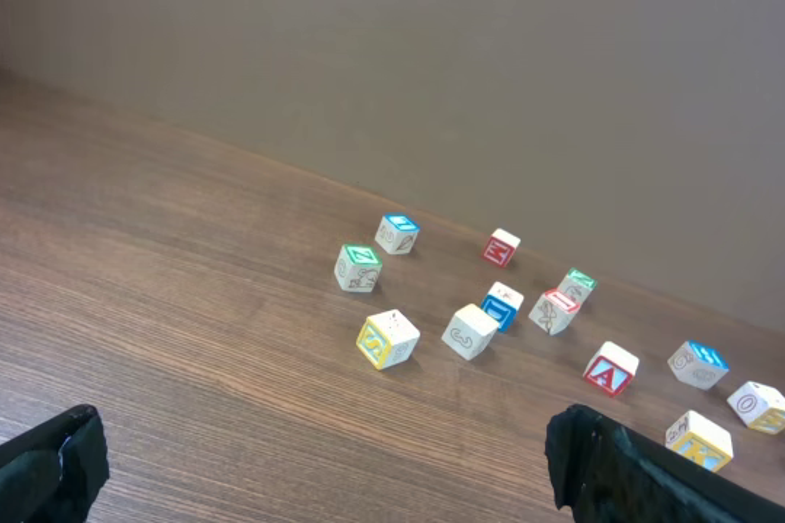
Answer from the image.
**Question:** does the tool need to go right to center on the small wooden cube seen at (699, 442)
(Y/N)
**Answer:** Y

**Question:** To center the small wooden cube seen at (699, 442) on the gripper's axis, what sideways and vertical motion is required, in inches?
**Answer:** right by 10.4 in, down by 7.7 in

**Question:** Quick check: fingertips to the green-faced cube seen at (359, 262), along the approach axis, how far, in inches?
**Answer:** 11.5 in

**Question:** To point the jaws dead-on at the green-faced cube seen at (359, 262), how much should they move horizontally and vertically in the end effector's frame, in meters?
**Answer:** right by 0.019 m, down by 0.105 m

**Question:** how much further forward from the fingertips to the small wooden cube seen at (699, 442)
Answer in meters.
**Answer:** 0.178 m

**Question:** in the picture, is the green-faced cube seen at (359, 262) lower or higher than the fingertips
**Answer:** higher

